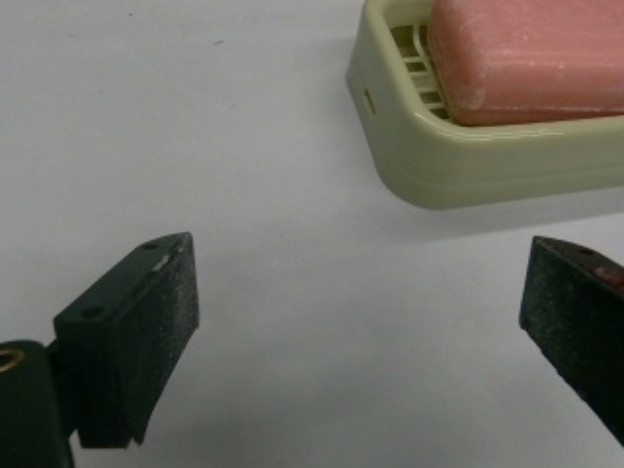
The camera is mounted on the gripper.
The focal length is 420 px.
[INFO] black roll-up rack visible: No.
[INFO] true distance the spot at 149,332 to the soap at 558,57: 5 inches.
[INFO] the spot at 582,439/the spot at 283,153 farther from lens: The spot at 283,153.
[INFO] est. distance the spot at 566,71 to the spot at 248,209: 4 inches.
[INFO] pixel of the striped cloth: Not visible.
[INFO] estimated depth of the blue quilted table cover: Blue quilted table cover not found.
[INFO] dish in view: Yes.
